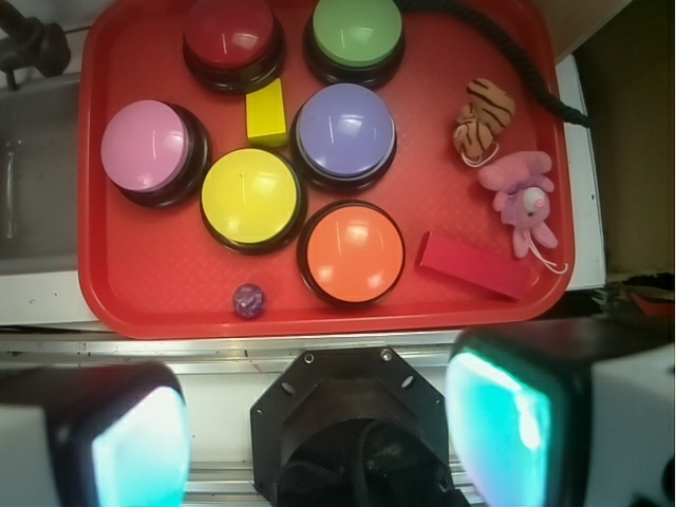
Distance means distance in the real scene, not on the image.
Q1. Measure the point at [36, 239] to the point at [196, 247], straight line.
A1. ~14.7 centimeters.

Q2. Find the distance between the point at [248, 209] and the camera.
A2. ~26.4 centimeters.

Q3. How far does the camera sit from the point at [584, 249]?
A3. ~30.4 centimeters.

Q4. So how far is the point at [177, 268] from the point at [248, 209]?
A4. ~8.3 centimeters.

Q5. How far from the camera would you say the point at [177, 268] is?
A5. ~28.9 centimeters.

